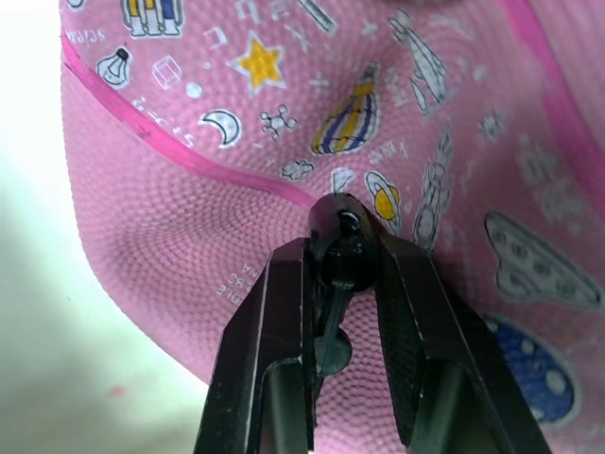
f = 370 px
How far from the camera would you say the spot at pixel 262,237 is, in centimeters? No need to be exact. around 10 centimeters
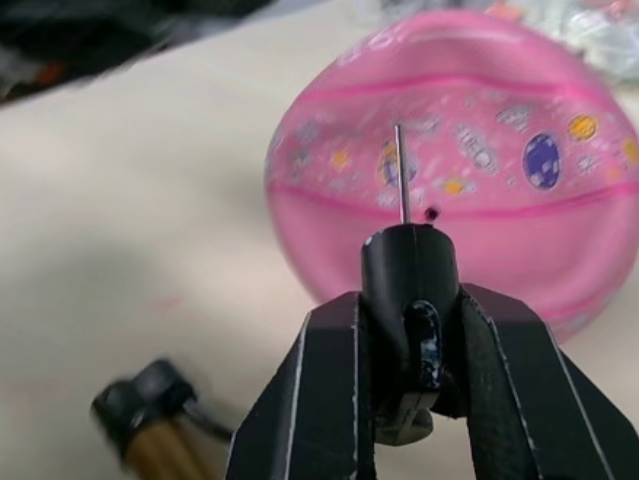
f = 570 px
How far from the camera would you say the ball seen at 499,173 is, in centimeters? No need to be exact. around 24 centimeters
